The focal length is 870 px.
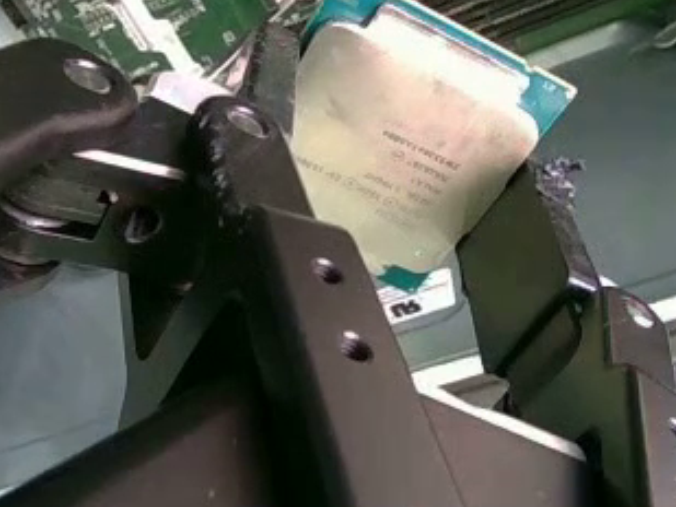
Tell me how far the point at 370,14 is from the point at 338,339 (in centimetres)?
7.4

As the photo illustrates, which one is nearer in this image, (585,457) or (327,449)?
(327,449)

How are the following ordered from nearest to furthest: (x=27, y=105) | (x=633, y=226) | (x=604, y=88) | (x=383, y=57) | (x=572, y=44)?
(x=27, y=105)
(x=383, y=57)
(x=633, y=226)
(x=604, y=88)
(x=572, y=44)

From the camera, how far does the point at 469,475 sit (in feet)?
0.269

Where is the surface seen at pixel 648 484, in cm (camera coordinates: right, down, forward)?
(3.0, 2.2, 8.5)

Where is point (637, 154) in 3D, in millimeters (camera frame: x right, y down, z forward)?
(92, -31, 264)

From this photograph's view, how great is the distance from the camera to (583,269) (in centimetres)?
12.6

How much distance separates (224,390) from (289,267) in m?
0.014

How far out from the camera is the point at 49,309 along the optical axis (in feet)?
1.129

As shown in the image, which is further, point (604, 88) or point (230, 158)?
point (604, 88)

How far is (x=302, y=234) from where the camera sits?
0.091m

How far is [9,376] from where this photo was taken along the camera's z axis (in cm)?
31.8

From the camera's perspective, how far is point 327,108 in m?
0.140

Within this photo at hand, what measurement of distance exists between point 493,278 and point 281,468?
77mm

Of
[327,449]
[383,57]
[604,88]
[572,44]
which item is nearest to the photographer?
[327,449]

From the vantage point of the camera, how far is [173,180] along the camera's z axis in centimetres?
10.8

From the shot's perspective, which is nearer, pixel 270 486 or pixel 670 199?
pixel 270 486

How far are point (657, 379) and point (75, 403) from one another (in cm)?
21.6

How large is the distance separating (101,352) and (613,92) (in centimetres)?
19.7

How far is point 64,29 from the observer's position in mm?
323

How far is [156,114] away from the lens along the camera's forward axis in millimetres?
115

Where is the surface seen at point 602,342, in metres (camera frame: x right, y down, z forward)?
(0.034, 0.011, 0.111)

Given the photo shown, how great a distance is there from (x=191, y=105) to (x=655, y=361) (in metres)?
0.070
